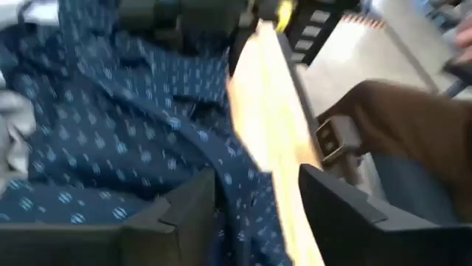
In this image, the depth of the grey garment at pixel [18, 133] is roughly 191 millimeters.
Seen from the wrist camera, the grey garment at pixel [18, 133] is offset from the fingertips by 188 millimeters left.
